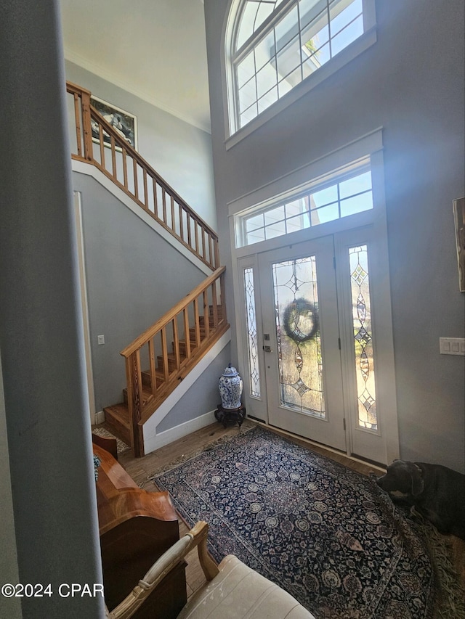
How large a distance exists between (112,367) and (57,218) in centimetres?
315

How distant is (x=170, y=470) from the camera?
86.4 inches

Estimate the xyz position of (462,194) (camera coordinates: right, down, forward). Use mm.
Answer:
(1414, -706, 1556)

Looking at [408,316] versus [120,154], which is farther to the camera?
[120,154]

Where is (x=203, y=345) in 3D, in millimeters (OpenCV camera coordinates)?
(-349, 430, 2998)

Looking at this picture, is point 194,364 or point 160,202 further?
point 160,202

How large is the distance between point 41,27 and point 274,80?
3096 mm

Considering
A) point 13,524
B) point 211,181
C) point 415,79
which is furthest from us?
point 211,181

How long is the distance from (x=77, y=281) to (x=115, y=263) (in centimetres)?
311

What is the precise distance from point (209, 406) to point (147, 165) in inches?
135

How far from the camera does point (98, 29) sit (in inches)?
144

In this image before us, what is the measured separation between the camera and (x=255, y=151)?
2818mm

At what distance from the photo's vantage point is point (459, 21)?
151cm

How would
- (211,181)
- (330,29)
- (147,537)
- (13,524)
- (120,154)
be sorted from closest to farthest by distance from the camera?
(13,524), (147,537), (330,29), (120,154), (211,181)

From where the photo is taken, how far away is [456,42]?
153cm

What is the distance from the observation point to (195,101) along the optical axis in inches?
199

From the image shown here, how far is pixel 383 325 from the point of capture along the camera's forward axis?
196 centimetres

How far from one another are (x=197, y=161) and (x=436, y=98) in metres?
4.79

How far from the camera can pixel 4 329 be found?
1.38 feet

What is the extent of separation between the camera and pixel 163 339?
8.58 feet

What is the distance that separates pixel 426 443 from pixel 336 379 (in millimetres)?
723

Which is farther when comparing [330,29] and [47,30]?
[330,29]

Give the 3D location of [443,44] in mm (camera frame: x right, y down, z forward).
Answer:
(1320, -1658, 1582)
